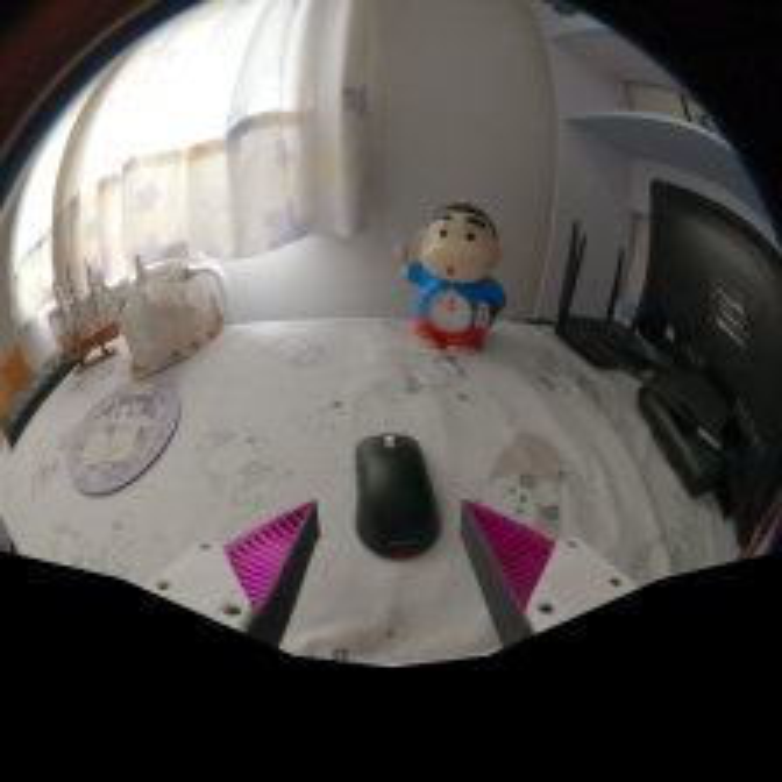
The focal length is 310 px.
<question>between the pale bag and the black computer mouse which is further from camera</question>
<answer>the pale bag</answer>
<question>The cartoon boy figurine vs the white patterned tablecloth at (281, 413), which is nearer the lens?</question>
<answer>the white patterned tablecloth</answer>
